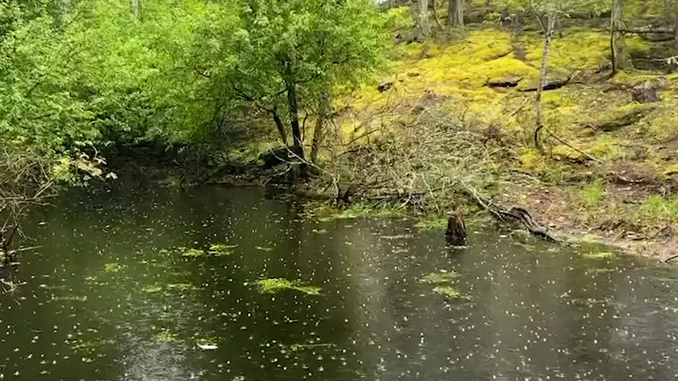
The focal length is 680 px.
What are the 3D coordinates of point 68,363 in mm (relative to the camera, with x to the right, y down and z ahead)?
(-4455, 2855, 11350)

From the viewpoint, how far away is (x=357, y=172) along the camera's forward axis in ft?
84.4

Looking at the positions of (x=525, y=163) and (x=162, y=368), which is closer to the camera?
(x=162, y=368)

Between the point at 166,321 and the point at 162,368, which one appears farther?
the point at 166,321

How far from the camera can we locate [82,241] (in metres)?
21.1

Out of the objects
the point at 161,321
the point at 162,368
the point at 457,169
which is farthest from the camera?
the point at 457,169

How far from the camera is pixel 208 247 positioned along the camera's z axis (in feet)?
65.5

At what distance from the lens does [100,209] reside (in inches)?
1088

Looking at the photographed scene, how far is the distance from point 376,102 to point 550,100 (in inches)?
324

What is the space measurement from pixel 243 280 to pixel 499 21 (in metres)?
33.5

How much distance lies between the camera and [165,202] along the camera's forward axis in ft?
95.4

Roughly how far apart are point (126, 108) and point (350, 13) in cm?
1204

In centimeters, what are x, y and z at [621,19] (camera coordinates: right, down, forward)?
(1430, -867, 3390)

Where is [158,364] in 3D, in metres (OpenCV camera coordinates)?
(-2.98, 2.87, 11.32)

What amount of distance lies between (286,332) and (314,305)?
1.61 metres

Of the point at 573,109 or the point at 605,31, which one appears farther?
the point at 605,31

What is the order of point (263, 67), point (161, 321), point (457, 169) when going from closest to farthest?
point (161, 321), point (457, 169), point (263, 67)

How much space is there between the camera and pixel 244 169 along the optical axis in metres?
34.5

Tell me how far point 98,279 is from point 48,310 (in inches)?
95.7

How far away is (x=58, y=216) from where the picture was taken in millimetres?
25856

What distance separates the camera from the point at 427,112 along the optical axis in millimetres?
26464

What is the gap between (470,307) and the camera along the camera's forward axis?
13.9 m

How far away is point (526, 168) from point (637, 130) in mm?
4543
